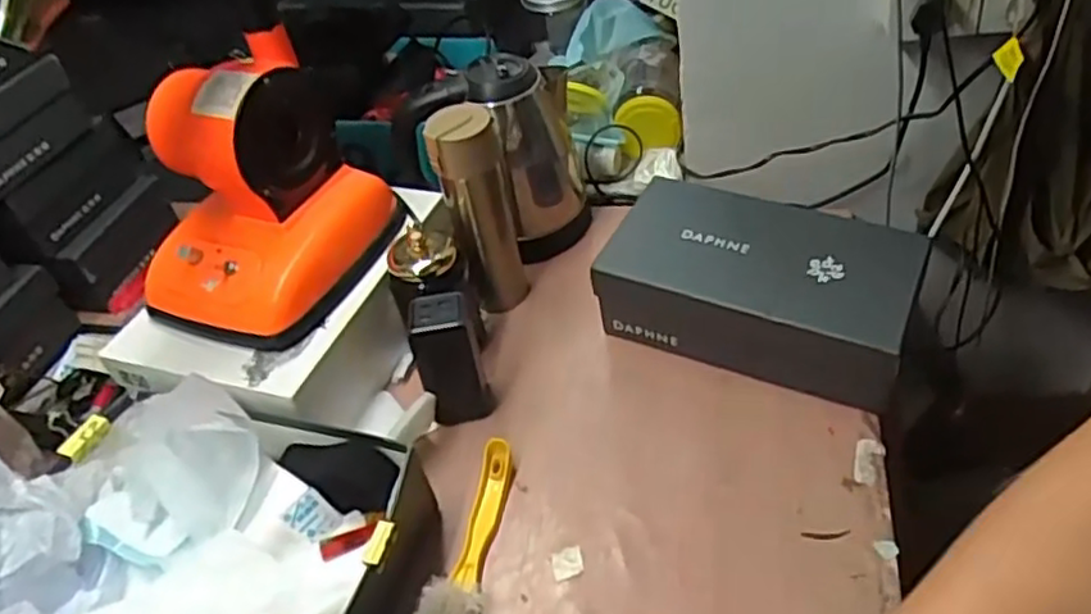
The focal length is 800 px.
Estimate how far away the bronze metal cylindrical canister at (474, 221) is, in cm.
85.5
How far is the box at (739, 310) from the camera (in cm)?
81.5
